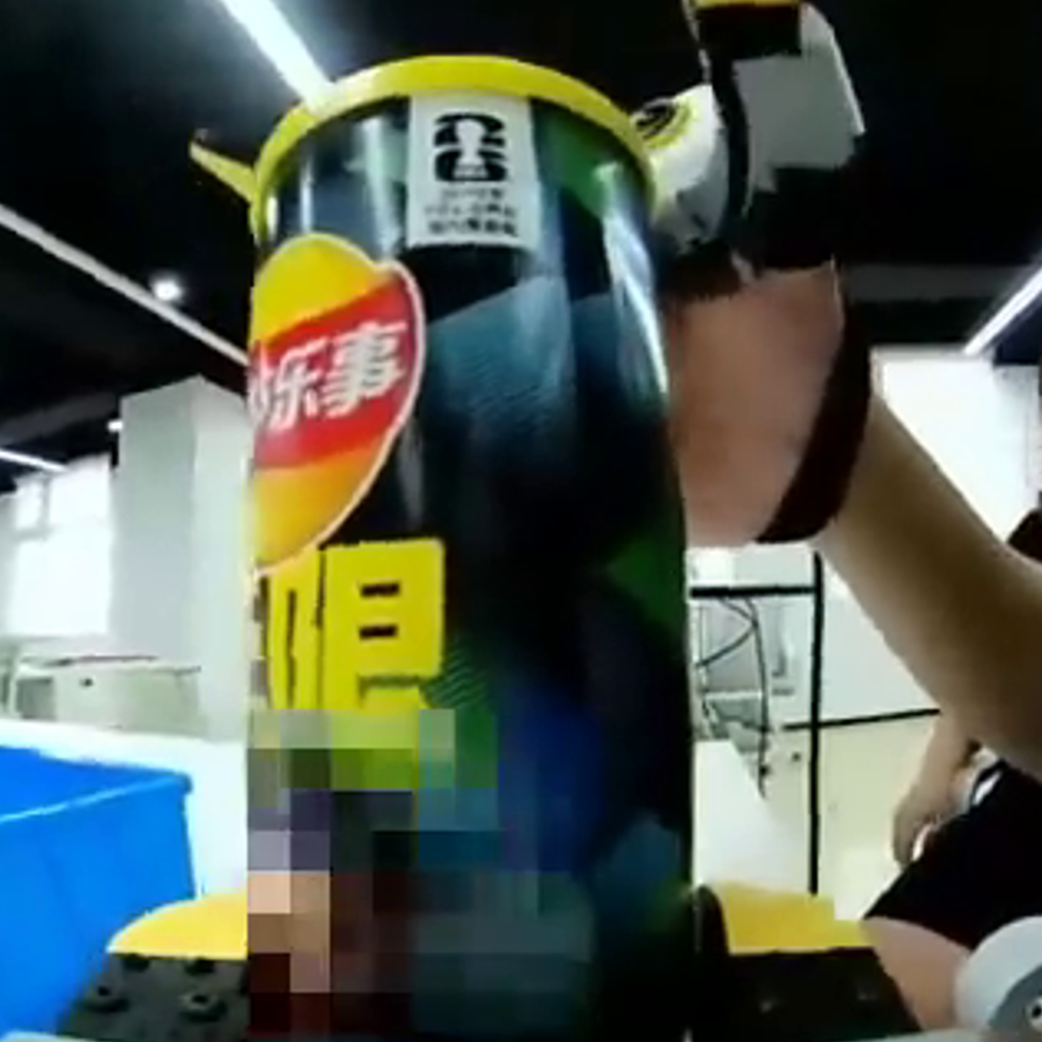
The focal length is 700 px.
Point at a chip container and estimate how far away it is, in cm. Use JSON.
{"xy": [473, 720], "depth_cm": 7.1}
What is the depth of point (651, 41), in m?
2.013
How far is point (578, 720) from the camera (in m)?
0.074
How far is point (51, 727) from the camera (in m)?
0.857
